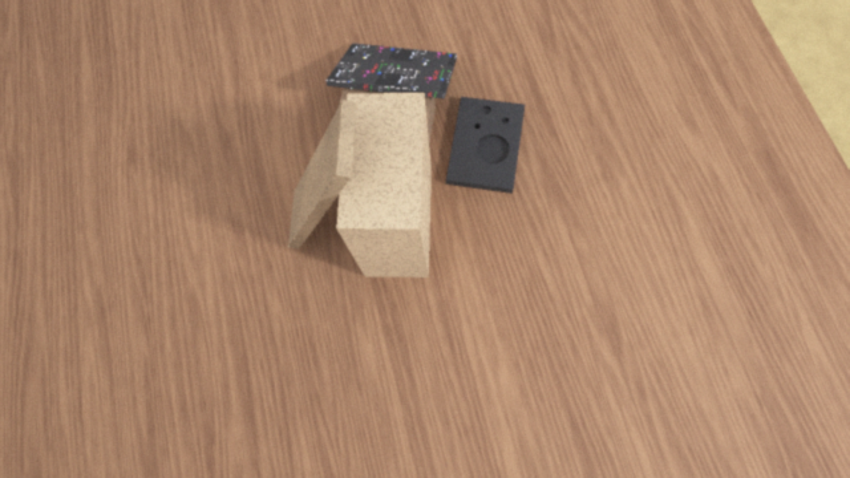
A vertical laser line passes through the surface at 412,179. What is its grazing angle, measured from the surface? 90°
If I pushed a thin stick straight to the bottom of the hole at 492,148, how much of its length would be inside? 0.5 centimeters
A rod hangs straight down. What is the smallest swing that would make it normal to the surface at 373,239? 90°
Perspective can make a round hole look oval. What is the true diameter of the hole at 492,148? 3.2 centimeters
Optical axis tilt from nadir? 19°
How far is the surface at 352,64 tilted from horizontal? 31°
